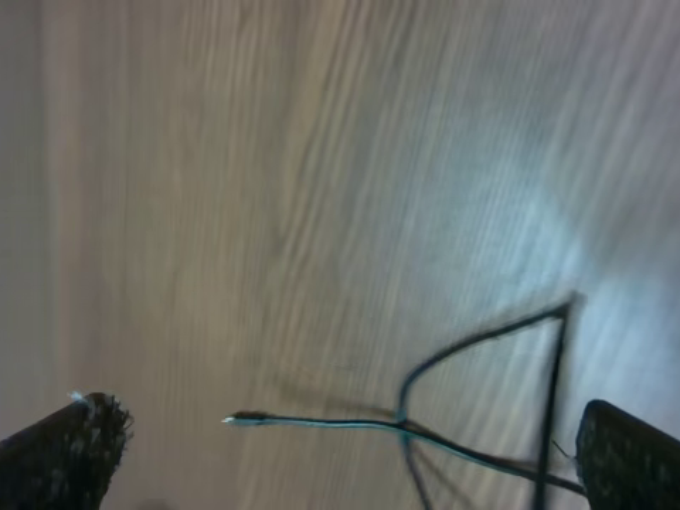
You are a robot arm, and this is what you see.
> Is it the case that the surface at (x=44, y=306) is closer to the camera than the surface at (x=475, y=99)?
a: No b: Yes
a
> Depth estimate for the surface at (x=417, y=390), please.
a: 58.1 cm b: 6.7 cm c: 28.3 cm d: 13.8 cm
c
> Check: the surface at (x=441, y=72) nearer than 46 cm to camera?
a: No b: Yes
b
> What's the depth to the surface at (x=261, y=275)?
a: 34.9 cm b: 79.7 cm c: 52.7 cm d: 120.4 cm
a
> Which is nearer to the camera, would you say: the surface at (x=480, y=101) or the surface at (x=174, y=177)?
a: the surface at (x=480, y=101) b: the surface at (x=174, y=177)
a
